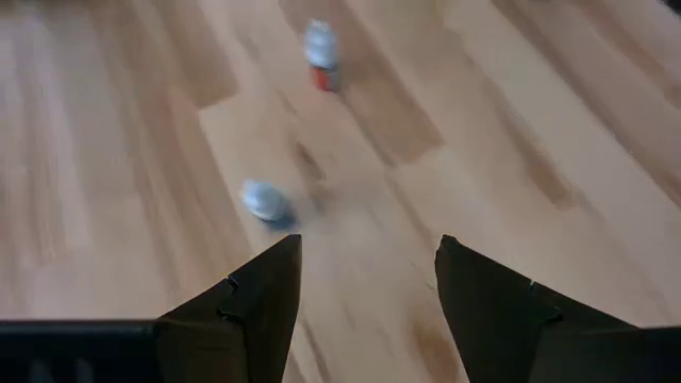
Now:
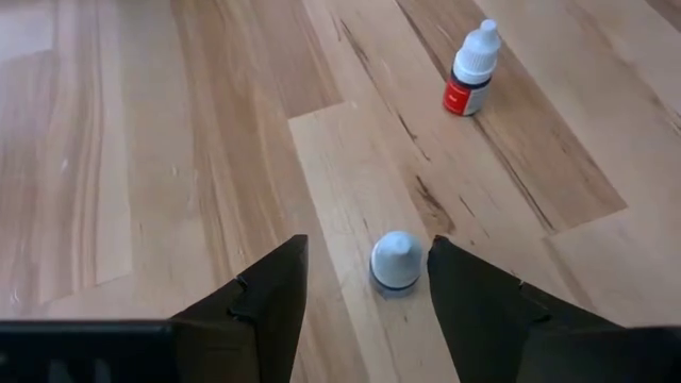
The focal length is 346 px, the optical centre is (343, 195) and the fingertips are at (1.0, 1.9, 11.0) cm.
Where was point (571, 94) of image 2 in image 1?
[411, 64]
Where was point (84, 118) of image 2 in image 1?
[34, 127]
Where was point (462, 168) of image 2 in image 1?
[330, 132]
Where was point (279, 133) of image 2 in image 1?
[192, 124]
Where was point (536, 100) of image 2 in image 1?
[385, 72]
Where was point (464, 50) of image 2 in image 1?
[313, 45]
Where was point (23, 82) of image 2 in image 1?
out of view
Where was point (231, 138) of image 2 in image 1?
[155, 131]
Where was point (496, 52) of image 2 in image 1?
[335, 43]
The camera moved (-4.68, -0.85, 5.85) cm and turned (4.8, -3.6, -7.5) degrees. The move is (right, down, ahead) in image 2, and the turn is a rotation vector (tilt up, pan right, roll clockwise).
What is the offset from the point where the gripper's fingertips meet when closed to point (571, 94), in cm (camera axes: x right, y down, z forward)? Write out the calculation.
Match in image 1: (411, 64)
Lens distortion: small
With the camera's turn undone = (411, 64) rotated by (-4.8, 3.6, 7.5) degrees = (446, 106)
Disparity in x = 446 - 571 = -125 px
Pixels from centre = 446 - 343 = 103 px
Depth = (focal length * move right - pixels from centre * move ahead) / disparity = (346 * (-4.68) - 103 * 5.85) / (-125) = (-1619.28 - 602.55) / (-125) = -2221.83 / (-125) = 17.8 cm
Right of the camera ≈ 11.9 cm
Down from the camera ≈ -5.3 cm
From the fingertips = (right, down, depth) - fingertips = (11.9, -5.3, 17.8) - (1.0, 1.9, 11.0) = (10.9, -7.2, 6.8) cm
Would the fingertips close on that exact spot? no
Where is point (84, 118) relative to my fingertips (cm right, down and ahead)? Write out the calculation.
Match in image 1: (34, 127)
Lens distortion: small
With the camera's turn undone = (34, 127) rotated by (-4.8, 3.6, 7.5) degrees = (84, 124)
Disparity in y = 124 - 118 = 6 px, too small to triangulate
Estimated depth ≈ 19.3 cm
Right of the camera ≈ -14.7 cm
Down from the camera ≈ -4.3 cm
From the fingertips = (right, down, depth) - fingertips = (-14.7, -4.3, 19.3) - (1.0, 1.9, 11.0) = (-15.7, -6.2, 8.3) cm
Would the fingertips close on that exact spot? no
